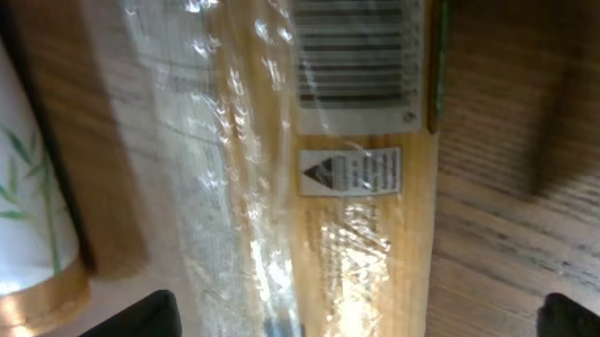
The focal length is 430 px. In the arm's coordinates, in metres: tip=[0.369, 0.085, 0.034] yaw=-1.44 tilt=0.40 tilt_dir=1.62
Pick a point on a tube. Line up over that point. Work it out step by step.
Tube: at (0, 213)
Where the gripper would land: (370, 290)
Offset right in the picture ≈ -0.160 m
Offset up in the picture ≈ -0.017 m (as if seen from straight overhead; perspective puts the point's pixel above the landing spot)
Picture right, in the arm's axes = (cos(yaw), sin(yaw)) = (cos(-1.44), sin(-1.44)) = (0.130, -0.991)
Picture up, in the arm's axes = (-sin(yaw), cos(yaw)) = (0.991, 0.130)
Move = offset right × picture right + offset up × picture up = -0.160 × (0.130, -0.991) + (-0.017) × (0.991, 0.130) = (-0.038, 0.156) m
New position = tip + move = (0.369, 0.085) + (-0.038, 0.156) = (0.331, 0.241) m
Distance to move = √((-0.038)² + 0.156²) = 0.161 m
Lined up before moving (within 0.02 m)? 0.161 ≥ 0.02, so no
